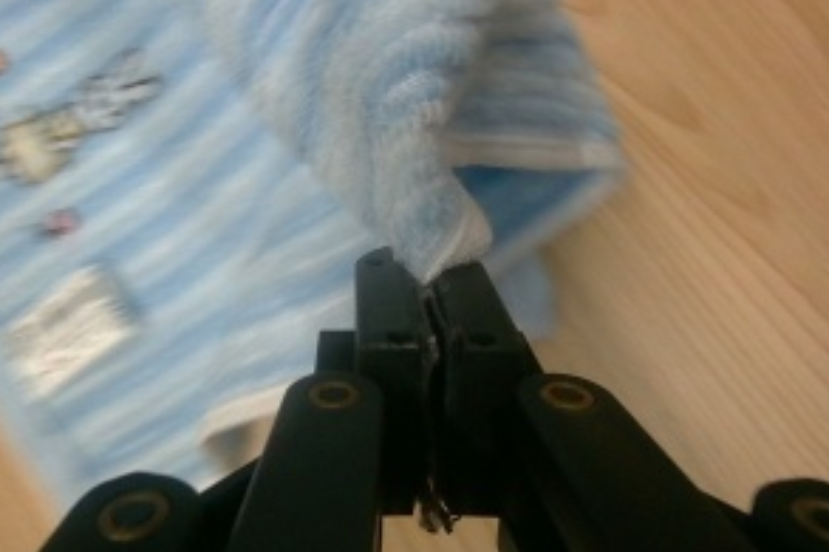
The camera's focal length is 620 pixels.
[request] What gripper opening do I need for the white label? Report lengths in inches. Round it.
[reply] 1 in
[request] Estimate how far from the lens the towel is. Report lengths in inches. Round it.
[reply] 8 in
